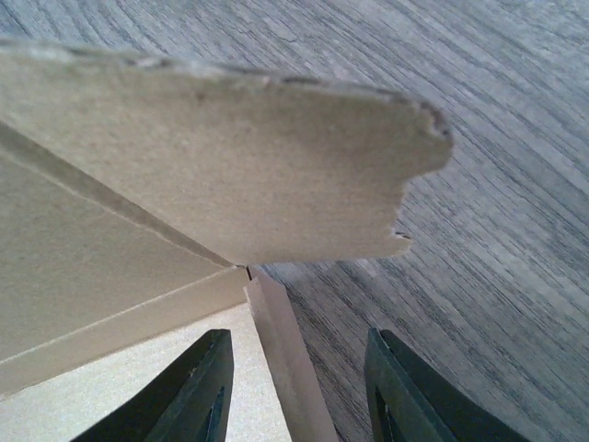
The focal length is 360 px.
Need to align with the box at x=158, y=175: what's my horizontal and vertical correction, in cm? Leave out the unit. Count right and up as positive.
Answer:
[-2.2, +5.5]
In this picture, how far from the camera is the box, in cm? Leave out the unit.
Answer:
5.4
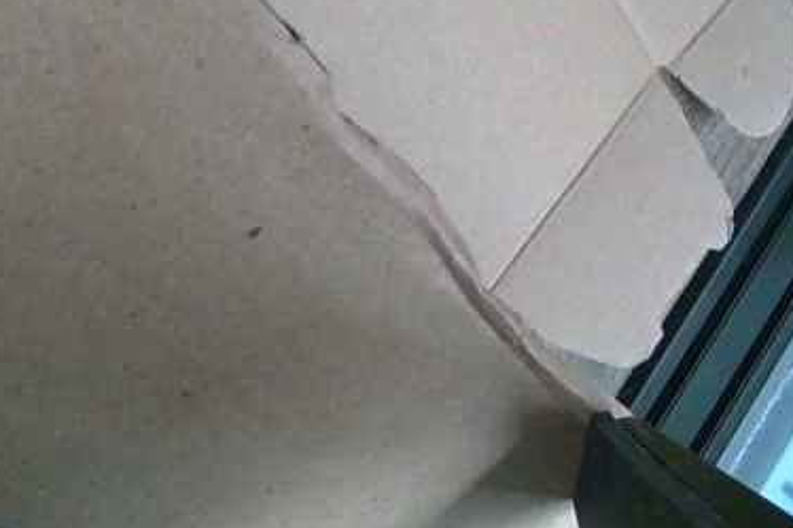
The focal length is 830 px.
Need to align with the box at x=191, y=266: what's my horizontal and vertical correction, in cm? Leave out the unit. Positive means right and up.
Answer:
[-1.1, +3.1]
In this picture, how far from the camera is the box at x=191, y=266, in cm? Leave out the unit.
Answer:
7.7
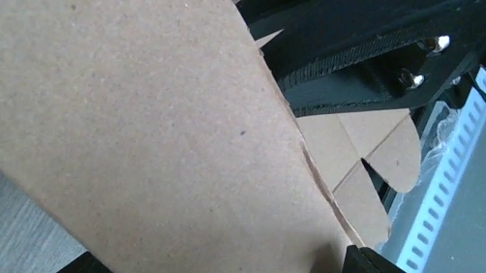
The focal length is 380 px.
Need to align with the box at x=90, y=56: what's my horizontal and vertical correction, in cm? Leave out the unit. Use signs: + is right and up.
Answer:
[-2.3, +5.7]
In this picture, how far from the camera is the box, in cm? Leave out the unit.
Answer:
6.2
